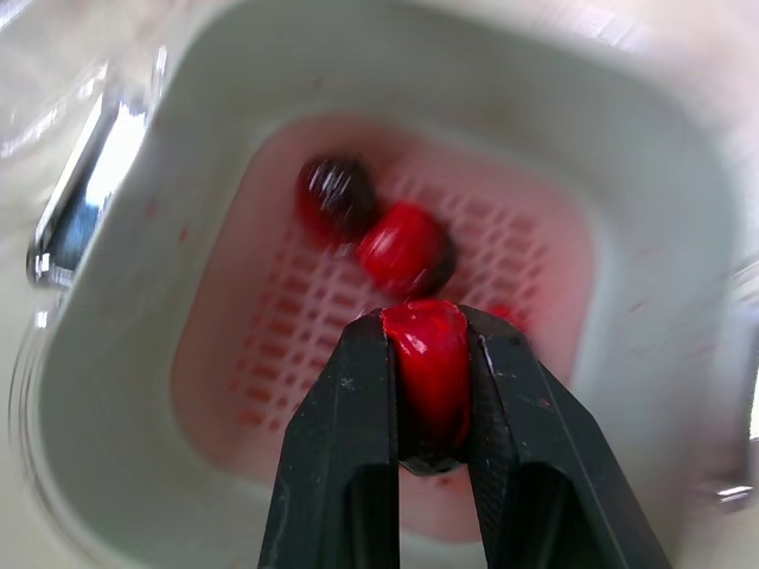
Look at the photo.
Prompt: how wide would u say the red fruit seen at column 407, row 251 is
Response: I'd estimate 3.0 cm.

